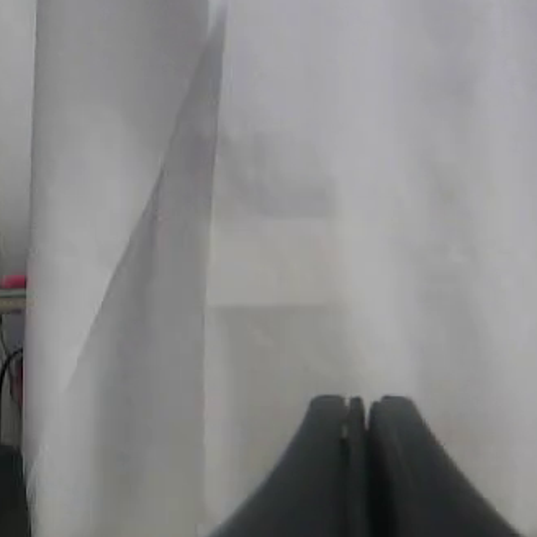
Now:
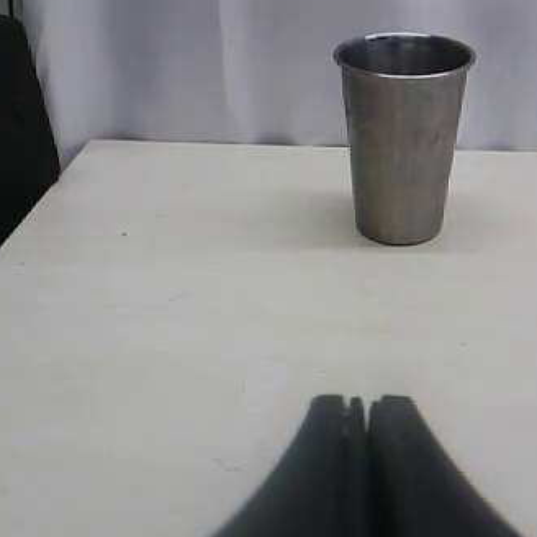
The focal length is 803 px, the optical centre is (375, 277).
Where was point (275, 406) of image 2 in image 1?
out of view
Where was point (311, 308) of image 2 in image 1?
out of view
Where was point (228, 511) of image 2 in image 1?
out of view
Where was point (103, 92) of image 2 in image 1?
[87, 503]
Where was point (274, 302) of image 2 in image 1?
out of view
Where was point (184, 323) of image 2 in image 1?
out of view
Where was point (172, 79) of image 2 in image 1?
[155, 487]
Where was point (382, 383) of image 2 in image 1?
out of view
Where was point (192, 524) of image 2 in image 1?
out of view
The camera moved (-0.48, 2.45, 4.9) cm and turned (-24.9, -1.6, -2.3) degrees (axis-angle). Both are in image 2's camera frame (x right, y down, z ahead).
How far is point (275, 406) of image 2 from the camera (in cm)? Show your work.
In image 1: out of view, so can't triangulate
Depth ≈ 41.2 cm
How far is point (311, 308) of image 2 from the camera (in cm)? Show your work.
In image 1: out of view, so can't triangulate
Depth ≈ 48.8 cm
